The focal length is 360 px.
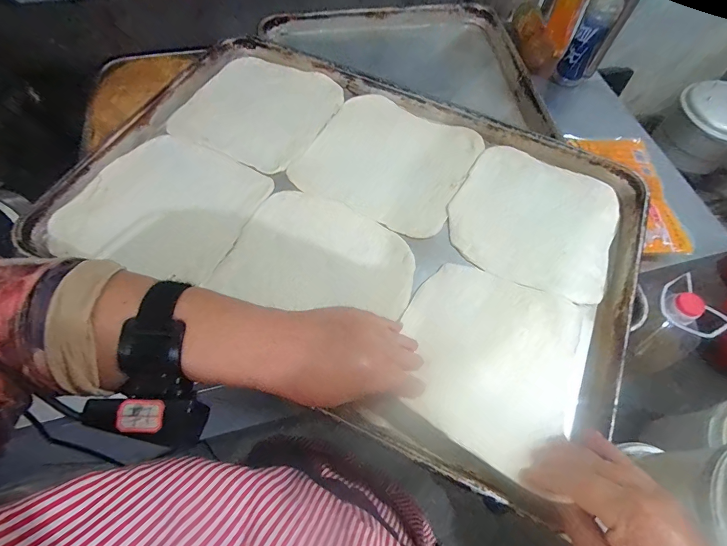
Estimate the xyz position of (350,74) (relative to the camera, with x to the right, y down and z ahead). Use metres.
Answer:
(-0.017, -0.274, 0.500)

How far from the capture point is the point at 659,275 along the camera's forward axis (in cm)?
82.5

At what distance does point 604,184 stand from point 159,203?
1.750 feet

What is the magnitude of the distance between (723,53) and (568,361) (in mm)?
1775

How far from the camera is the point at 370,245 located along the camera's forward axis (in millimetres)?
395

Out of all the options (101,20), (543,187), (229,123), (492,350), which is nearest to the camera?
(492,350)

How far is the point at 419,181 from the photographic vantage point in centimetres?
43.9

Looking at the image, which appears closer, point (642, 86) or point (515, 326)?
point (515, 326)

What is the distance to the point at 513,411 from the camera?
0.318 metres

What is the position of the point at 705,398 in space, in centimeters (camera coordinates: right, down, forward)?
(117.7, 43.1, 117.7)

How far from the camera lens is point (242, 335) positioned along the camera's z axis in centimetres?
24.7

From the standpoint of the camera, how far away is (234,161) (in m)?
0.446

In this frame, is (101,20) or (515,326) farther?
(101,20)

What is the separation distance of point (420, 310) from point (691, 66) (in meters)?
1.755

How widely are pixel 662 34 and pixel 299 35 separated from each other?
1.379 metres

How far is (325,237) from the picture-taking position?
0.399 m

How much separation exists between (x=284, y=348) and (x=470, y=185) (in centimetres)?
30.5

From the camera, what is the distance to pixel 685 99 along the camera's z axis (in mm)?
1195

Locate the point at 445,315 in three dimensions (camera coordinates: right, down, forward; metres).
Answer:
(0.085, 0.044, 0.364)

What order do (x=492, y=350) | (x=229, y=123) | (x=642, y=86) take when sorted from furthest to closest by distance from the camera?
(x=642, y=86)
(x=229, y=123)
(x=492, y=350)

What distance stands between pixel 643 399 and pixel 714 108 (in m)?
1.025

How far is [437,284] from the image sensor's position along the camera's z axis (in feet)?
1.239

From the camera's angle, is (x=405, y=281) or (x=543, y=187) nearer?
(x=405, y=281)
